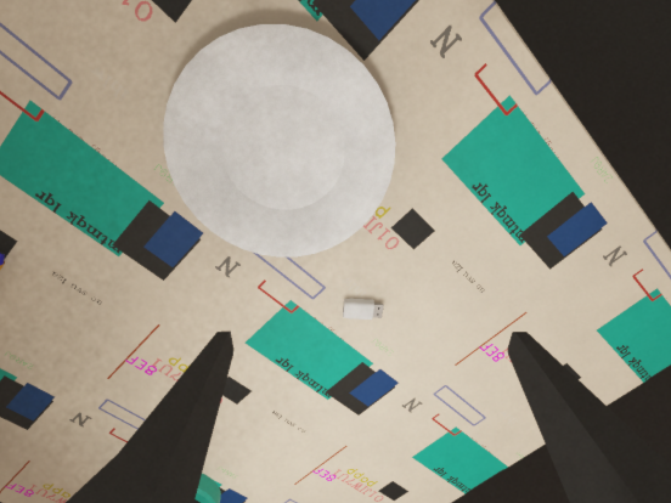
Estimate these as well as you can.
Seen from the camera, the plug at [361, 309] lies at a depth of 0.34 m.
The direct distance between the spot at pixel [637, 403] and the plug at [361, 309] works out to 1.66 m.
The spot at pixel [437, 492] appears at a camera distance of 0.47 m.
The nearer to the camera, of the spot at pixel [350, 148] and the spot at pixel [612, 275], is the spot at pixel [350, 148].
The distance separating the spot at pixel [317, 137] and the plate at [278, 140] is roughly 0.03 m.
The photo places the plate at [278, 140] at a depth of 0.28 m.
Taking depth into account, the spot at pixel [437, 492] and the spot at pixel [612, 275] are 0.33 m apart.
